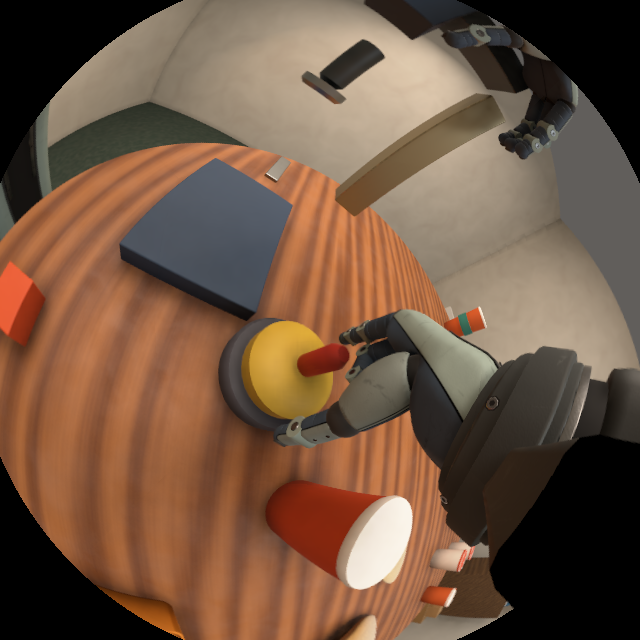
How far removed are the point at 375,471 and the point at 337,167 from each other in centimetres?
244.7

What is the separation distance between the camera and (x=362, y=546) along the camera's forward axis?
0.246 feet

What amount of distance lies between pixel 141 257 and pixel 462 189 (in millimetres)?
2865

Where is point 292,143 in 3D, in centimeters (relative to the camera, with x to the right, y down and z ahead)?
(-28.3, -181.7, 160.9)

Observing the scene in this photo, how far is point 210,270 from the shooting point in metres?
0.181

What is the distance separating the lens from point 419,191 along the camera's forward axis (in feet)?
6.301

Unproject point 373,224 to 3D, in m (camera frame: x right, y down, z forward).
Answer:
(0.178, -0.317, 0.632)

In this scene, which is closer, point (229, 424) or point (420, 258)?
point (229, 424)

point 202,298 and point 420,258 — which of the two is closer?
point 202,298

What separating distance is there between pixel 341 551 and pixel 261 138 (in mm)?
2585

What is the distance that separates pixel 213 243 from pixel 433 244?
307.3 centimetres

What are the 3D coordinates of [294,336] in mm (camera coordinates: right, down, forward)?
(-22, 14, 179)

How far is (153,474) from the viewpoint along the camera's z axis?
0.326 feet

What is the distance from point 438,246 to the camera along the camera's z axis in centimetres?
254.9

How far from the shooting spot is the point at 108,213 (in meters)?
0.127

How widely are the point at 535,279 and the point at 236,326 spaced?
342.1 centimetres

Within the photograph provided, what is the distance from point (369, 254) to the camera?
50.4 cm

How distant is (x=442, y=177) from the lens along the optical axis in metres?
1.692

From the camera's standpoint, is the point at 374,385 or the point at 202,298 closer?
the point at 374,385

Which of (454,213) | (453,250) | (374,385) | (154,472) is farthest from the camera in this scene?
(453,250)

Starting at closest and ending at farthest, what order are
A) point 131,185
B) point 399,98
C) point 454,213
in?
point 131,185 → point 399,98 → point 454,213

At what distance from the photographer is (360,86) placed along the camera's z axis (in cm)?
101.2

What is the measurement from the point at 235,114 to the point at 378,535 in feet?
8.783
